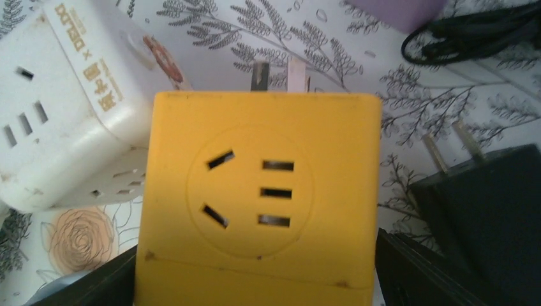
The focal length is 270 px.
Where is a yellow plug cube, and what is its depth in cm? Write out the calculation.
Location: (258, 197)
Opposite edges: (143, 198), (376, 202)
Size in the image = √((376 − 143)² + (202 − 198)²) = 233 px
Physical size ≈ 5.6 cm
Distance from the camera = focal length × physical size / size in the image = 270 × 5.6 / 233 = 6.5 cm
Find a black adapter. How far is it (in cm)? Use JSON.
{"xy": [485, 210], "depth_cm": 8.4}
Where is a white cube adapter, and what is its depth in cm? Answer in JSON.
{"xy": [57, 127], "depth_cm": 7.9}
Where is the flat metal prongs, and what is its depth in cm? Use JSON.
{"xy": [296, 76], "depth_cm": 11.7}
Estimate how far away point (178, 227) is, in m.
0.07
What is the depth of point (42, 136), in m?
0.08
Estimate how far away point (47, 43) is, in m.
0.08
